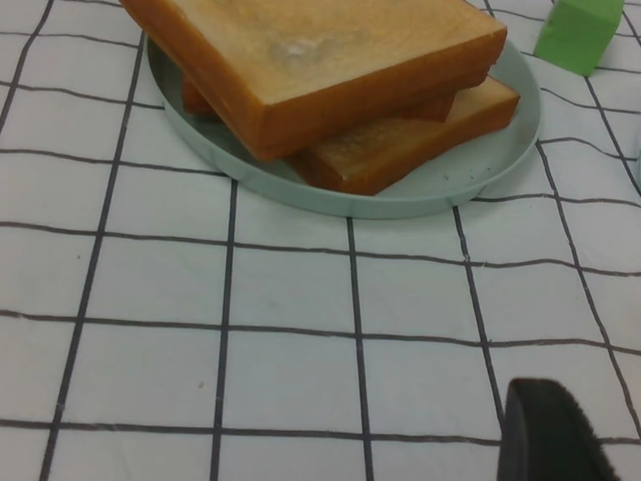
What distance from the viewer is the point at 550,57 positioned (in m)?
0.41

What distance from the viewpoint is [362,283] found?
282 millimetres

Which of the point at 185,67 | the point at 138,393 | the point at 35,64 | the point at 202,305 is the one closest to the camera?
the point at 138,393

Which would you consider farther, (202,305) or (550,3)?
(550,3)

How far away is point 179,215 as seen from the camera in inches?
11.44

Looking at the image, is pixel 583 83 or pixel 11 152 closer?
pixel 11 152

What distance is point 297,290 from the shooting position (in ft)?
0.90

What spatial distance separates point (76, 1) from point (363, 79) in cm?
18.3

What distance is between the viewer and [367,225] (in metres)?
0.30

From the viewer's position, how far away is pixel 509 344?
27.3 centimetres

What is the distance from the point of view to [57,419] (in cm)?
22.5

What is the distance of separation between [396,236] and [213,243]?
0.07 meters

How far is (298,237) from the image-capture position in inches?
11.51

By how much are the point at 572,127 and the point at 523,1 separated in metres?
0.12

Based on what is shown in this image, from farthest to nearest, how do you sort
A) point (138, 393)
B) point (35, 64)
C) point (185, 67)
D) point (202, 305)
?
point (35, 64)
point (185, 67)
point (202, 305)
point (138, 393)

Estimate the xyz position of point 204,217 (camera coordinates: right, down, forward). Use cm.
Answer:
(-4.5, -0.9, 29.2)

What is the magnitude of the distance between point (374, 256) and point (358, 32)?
0.283 ft

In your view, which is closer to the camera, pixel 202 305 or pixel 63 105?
pixel 202 305

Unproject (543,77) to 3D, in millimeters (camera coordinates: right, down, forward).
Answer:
(120, -88, 403)

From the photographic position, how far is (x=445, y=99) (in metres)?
0.32

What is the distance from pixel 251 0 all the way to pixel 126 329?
0.436 ft

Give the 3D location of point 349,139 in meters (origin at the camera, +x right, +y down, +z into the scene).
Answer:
(0.012, -0.041, 0.304)

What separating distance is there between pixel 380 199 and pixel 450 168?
0.05 meters
